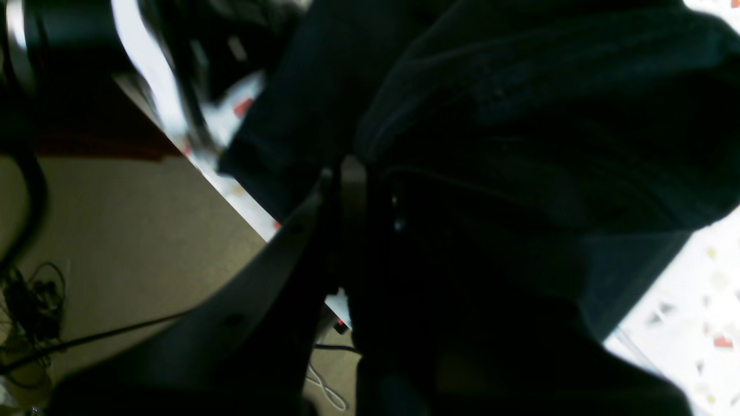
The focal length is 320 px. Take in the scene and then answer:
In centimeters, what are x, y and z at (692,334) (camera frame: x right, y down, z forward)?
(18.3, 7.2, 17.7)

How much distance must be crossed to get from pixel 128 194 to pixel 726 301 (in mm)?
1604

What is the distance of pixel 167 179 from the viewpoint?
3.946ft

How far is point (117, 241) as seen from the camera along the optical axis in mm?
1309

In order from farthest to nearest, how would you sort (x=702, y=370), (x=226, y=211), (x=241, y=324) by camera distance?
(x=226, y=211)
(x=702, y=370)
(x=241, y=324)

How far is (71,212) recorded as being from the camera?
4.494ft

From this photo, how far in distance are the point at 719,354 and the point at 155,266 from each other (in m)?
1.53

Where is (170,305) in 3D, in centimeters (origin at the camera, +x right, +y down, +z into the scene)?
(-80.4, 39.3, 126.9)

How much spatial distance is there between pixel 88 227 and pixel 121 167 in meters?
0.34

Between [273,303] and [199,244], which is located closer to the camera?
[273,303]

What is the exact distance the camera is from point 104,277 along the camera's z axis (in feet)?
4.43

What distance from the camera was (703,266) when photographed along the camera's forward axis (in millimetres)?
173

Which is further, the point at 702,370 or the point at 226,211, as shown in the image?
the point at 226,211

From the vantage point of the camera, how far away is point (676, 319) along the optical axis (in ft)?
0.59

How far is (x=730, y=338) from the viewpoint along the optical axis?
17.1 cm

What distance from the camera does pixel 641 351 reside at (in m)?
0.18

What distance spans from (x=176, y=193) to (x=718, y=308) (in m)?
1.39

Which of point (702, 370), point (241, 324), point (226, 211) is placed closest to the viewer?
point (241, 324)

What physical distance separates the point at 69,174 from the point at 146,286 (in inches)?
23.92

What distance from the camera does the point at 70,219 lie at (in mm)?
1377

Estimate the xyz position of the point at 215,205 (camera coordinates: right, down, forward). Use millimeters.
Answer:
(-568, -11, 1158)

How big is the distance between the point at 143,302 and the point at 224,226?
0.54 m

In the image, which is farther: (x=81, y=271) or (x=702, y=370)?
(x=81, y=271)
